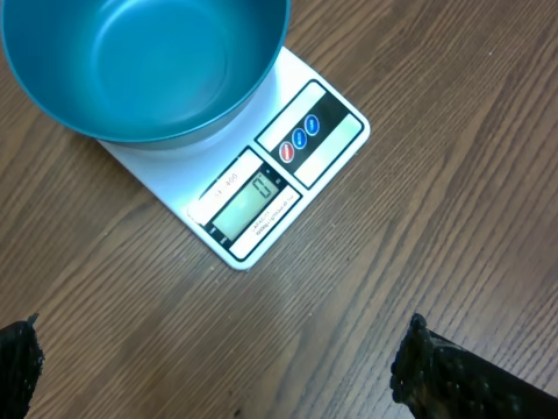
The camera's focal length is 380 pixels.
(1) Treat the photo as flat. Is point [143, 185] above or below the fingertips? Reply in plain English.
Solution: Point [143, 185] appears above the fingertips in the photo.
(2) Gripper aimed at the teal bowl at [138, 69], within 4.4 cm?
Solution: No.
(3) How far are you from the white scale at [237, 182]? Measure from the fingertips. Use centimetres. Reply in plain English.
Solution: Approximately 19.2 cm.
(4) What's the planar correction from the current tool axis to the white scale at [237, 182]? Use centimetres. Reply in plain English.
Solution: Shift 1.0 cm to the right and 3.2 cm down.
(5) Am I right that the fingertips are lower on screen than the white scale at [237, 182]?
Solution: Yes.
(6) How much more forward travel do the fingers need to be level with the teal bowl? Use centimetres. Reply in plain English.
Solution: About 22.9 cm along the axis.
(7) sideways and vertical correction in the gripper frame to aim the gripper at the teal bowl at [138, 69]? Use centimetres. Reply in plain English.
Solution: In the gripper's frame, pointing the fingers straight at the teal bowl at [138, 69] calls for a shift of 6.4 cm to the left and 4.3 cm up.
